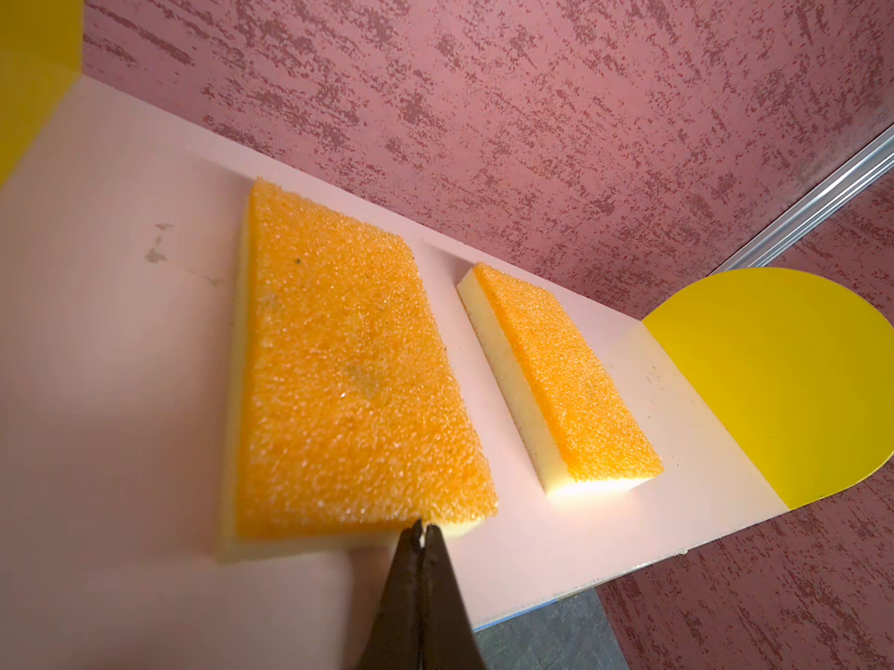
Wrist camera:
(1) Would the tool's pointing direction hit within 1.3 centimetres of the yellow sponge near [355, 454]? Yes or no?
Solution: No
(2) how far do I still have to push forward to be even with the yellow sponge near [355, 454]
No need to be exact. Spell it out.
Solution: One centimetre
